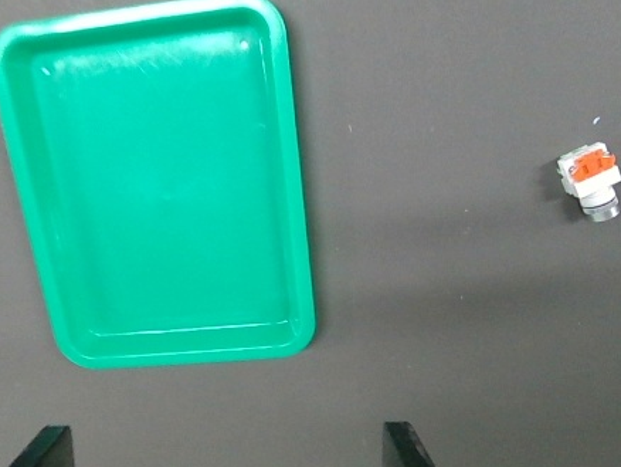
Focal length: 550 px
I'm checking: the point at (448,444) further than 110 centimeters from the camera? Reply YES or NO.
NO
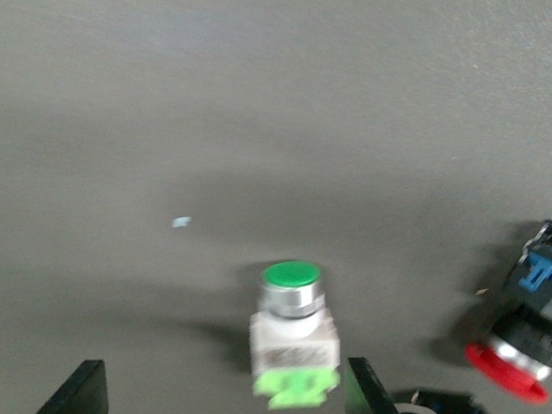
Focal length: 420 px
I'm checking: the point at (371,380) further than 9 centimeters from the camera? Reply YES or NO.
YES
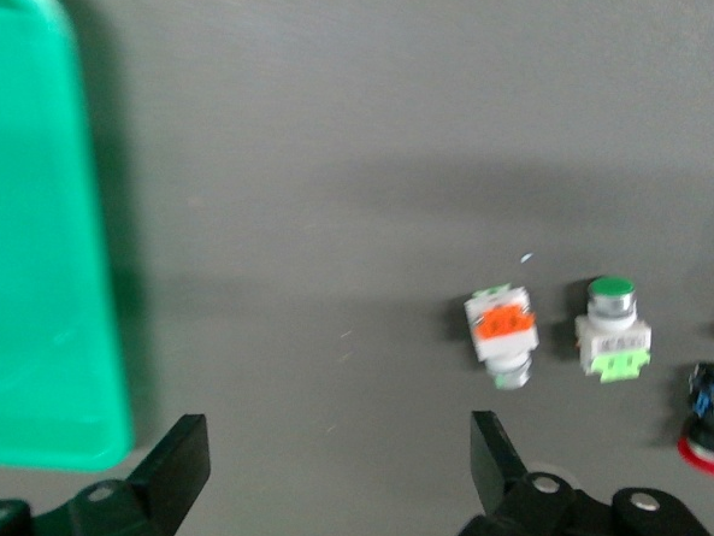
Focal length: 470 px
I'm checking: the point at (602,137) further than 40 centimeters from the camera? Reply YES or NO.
NO
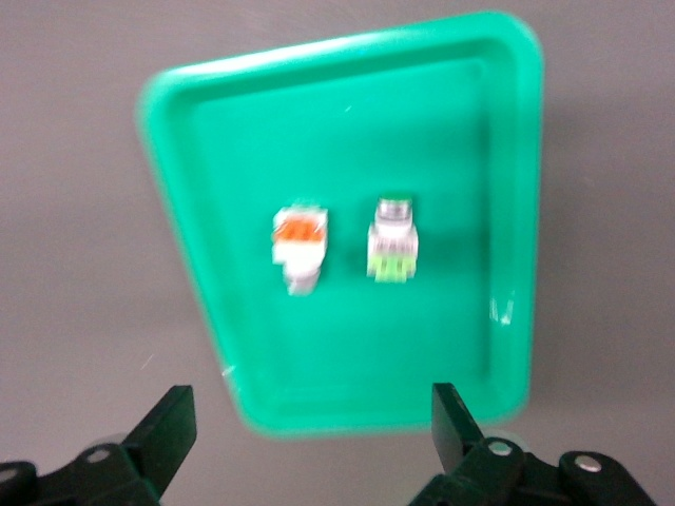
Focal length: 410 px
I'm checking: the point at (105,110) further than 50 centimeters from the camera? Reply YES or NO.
NO
